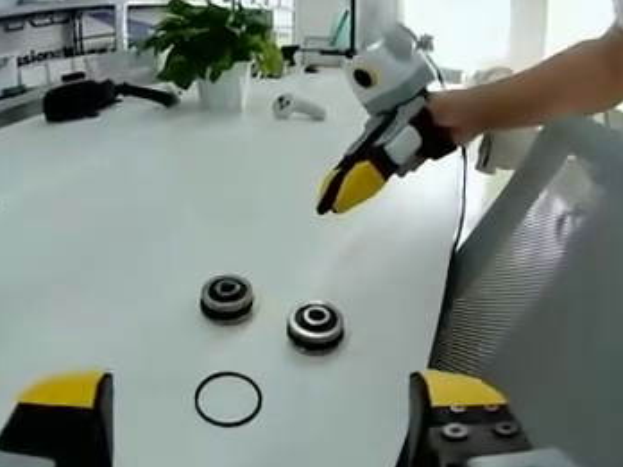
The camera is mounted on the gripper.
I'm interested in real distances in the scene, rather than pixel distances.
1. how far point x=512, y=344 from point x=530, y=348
The distance is about 2.3 cm.
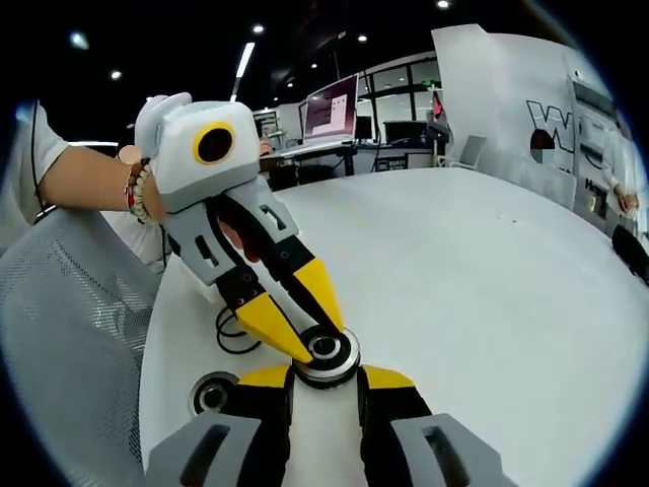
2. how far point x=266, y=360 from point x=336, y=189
The distance is about 44.7 cm.
